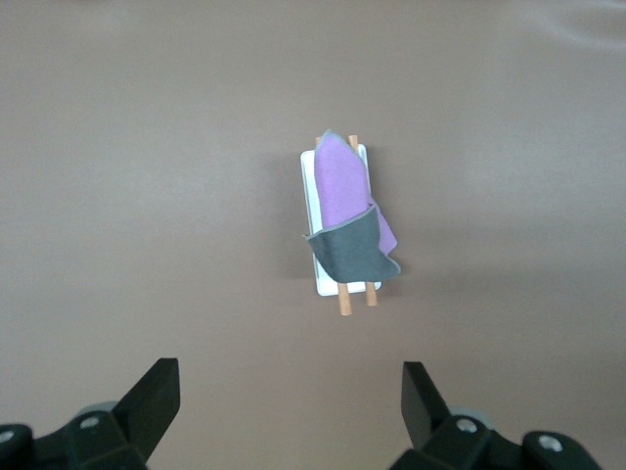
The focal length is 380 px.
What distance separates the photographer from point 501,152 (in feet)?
2.01

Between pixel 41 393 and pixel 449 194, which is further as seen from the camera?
pixel 41 393

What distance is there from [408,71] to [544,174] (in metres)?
0.28

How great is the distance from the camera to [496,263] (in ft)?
2.07

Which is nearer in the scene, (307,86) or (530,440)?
(530,440)

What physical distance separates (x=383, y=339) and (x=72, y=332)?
1.777 ft

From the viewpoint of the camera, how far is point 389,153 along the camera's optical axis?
0.62m

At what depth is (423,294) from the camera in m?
0.64

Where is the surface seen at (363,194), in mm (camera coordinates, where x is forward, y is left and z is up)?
(524, -65, 62)

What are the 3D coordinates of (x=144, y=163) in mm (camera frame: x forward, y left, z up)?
(629, 287, 127)

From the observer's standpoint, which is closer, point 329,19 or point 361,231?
point 361,231

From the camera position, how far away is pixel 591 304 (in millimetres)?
631

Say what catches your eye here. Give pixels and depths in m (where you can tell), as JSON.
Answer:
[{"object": "towel", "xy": [350, 216], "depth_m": 0.510}, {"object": "rack", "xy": [310, 180]}]

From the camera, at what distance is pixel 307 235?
2.081ft

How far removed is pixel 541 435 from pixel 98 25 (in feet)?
2.52

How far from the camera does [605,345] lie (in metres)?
0.64

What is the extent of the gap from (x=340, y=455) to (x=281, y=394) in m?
0.15

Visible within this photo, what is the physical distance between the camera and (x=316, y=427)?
66.3 cm
